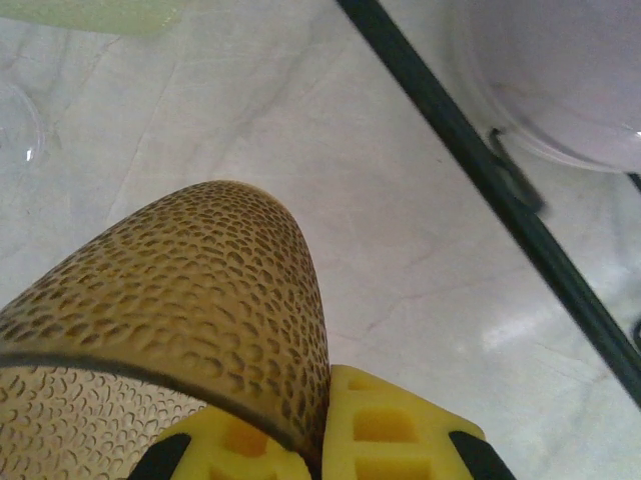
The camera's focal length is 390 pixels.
Which has the larger depth value, the surface at x=446, y=54 or the surface at x=137, y=261?
Answer:
surface at x=446, y=54
Out of the surface at x=338, y=150 and the surface at x=49, y=213, which one is the farther away?
Answer:
surface at x=49, y=213
Could you work out the distance between the surface at x=112, y=156 and the surface at x=446, y=54? I need it in cm. Just the number.
Answer:
18.0
The surface at x=64, y=110 — depth? I need it in cm. Just the number.
Answer:
21.9
